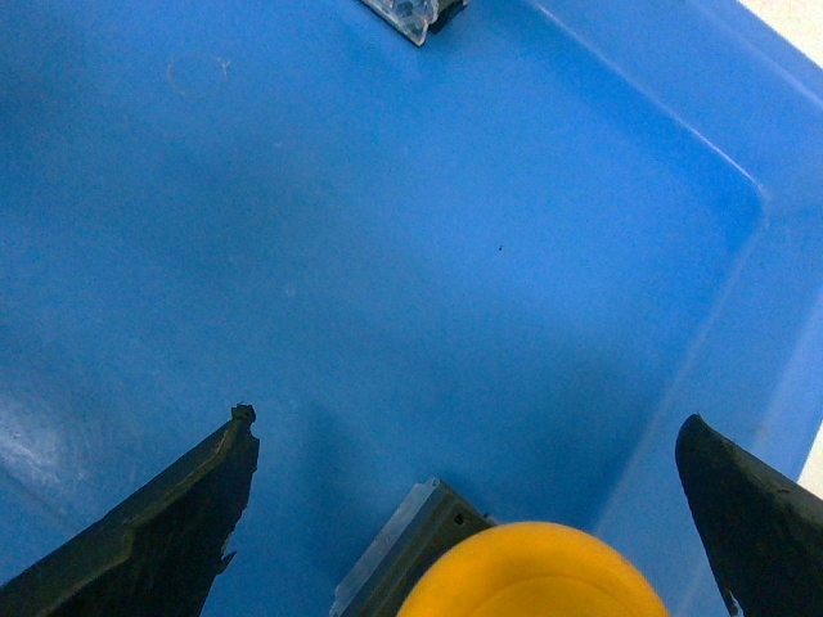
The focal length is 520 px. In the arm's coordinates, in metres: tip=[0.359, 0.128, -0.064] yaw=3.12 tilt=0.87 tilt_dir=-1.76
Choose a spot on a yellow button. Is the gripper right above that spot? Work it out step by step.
Yellow button: pixel (534, 571)
Spot straight below the gripper: (429, 453)
Offset right in the image ~ 0.001 m
Offset up in the image ~ -0.020 m
Image right, in the arm's axes = (cos(yaw), sin(yaw)) = (cos(3.12), sin(3.12)) = (-1.000, 0.022)
Image up, in the arm's axes = (-sin(yaw), cos(yaw)) = (-0.022, -1.000)
Move = offset right * image right + offset up * image up = 0.001 * (-1.000, 0.022) + (-0.020) * (-0.022, -1.000) = (-0.001, 0.020) m
Goal = tip + move = (0.359, 0.128) + (-0.001, 0.020) = (0.358, 0.148) m
Distance to move = sqrt((-0.001)**2 + 0.020**2) = 0.02002 m
Lined up (within 0.02 m)? 0.02002 >= 0.02, so no
